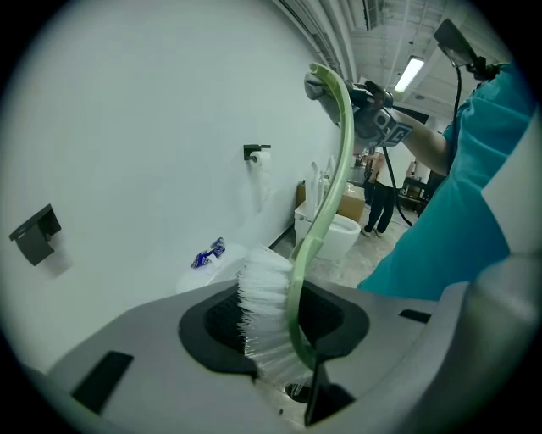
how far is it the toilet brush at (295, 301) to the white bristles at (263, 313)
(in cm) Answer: approximately 2.2 cm
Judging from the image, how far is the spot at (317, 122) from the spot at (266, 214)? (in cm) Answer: approximately 151.4 cm
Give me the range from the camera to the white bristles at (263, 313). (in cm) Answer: approximately 7.3 cm
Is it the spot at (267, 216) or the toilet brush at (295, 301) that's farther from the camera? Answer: the spot at (267, 216)
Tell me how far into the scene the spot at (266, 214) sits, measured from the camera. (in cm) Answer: approximately 115.8 cm
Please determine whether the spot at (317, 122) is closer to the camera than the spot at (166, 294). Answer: no
